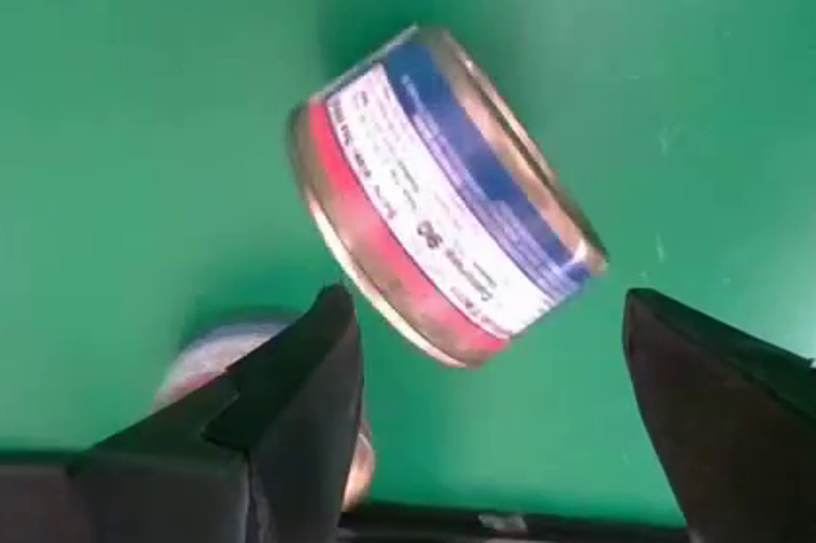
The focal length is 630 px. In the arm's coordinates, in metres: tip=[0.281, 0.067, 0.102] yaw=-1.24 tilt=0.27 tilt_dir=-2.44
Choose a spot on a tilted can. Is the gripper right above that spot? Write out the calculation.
Tilted can: at (445, 193)
Where the gripper would land: (487, 259)
Gap right in the picture ≈ -0.007 m
Gap up in the picture ≈ 0.012 m
Picture right, in the arm's axes = (cos(yaw), sin(yaw)) = (cos(-1.24), sin(-1.24)) = (0.325, -0.946)
Picture up, in the arm's axes = (-sin(yaw), cos(yaw)) = (0.946, 0.325)
Move = gap right * picture right + gap up * picture up = -0.007 * (0.325, -0.946) + 0.012 * (0.946, 0.325) = (0.009, 0.011) m
Target = tip + move = (0.281, 0.067) + (0.009, 0.011) = (0.290, 0.078) m
Distance to move = sqrt(0.009^2 + 0.011^2) = 0.014 m
Lined up (within 0.02 m)? 0.014 < 0.02, so yes
